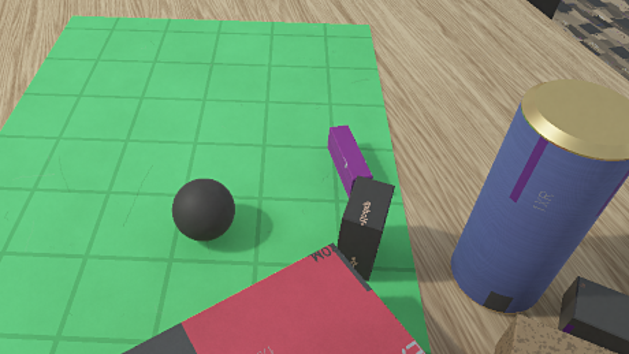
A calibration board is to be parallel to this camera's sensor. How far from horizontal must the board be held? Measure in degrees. 43
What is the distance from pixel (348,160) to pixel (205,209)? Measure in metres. 0.11
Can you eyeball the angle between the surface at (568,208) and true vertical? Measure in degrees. 0
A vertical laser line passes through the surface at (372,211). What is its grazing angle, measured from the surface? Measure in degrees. 90
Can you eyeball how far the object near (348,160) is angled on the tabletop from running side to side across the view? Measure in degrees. 75
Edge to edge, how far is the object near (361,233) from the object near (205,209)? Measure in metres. 0.07
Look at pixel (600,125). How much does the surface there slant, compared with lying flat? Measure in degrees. 0
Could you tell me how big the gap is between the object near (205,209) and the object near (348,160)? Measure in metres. 0.08
